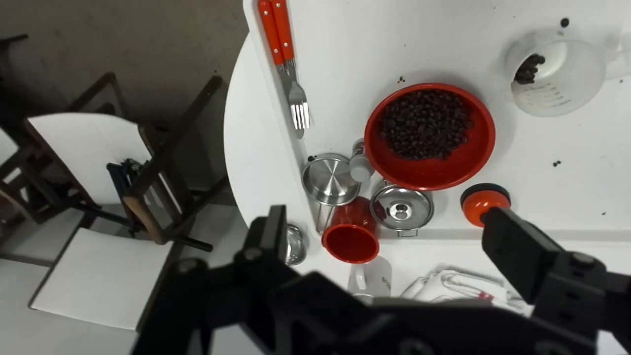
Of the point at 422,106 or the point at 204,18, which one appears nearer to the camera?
the point at 422,106

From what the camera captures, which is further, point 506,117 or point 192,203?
point 192,203

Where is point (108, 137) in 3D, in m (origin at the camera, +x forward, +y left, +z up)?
(1.149, 0.656, 0.127)

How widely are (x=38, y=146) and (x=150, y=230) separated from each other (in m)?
0.603

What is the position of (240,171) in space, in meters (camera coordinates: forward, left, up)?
(0.685, 0.141, 0.012)

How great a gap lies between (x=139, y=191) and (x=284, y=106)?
65.7 cm

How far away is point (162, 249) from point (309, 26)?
3.698 ft

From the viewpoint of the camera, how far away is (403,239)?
672mm

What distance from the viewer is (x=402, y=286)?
2.513ft

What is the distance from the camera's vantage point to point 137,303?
1.202 meters

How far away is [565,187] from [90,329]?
1.407 m

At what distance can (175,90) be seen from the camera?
158.5 centimetres

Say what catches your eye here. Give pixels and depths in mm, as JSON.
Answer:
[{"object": "colourless cup", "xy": [559, 81], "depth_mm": 447}, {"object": "orange bowl", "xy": [424, 172], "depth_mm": 545}]

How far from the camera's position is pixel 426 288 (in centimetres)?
72.9

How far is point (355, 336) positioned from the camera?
7.6cm

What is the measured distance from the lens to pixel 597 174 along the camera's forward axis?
0.513 m

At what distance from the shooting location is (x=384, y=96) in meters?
0.526
